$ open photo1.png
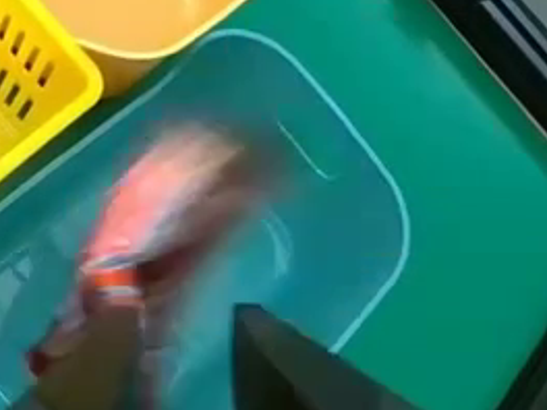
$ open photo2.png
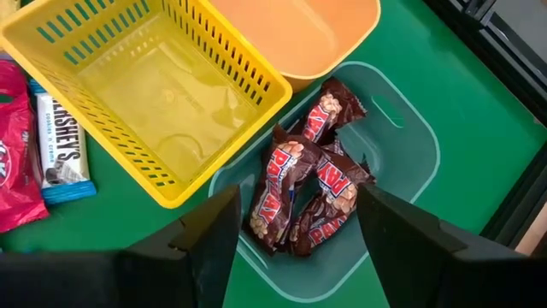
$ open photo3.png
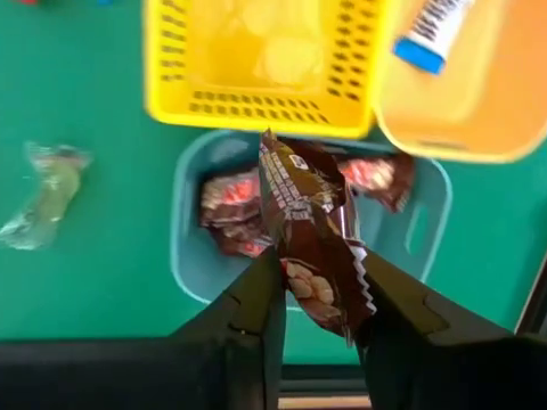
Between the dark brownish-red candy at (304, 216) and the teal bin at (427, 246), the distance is 16.8 cm.
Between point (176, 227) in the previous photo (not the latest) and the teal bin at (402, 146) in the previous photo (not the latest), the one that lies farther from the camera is the teal bin at (402, 146) in the previous photo (not the latest).
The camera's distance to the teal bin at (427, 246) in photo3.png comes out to 23.1 cm.
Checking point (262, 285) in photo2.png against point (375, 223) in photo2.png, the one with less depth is point (375, 223) in photo2.png.
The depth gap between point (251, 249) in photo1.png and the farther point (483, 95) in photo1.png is 9.5 cm.
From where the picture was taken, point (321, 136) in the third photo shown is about 19.6 cm away.
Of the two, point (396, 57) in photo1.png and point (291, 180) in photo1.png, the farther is point (396, 57) in photo1.png.
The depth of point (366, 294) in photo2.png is 23.5 cm.
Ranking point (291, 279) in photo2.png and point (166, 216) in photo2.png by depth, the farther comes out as point (166, 216) in photo2.png.
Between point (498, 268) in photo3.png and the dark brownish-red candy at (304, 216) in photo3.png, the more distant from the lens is point (498, 268) in photo3.png.
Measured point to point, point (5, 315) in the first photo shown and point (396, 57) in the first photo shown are 22.7 cm apart.
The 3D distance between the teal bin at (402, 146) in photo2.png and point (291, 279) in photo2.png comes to 13.5 cm.
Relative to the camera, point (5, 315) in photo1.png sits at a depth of 22.3 cm.
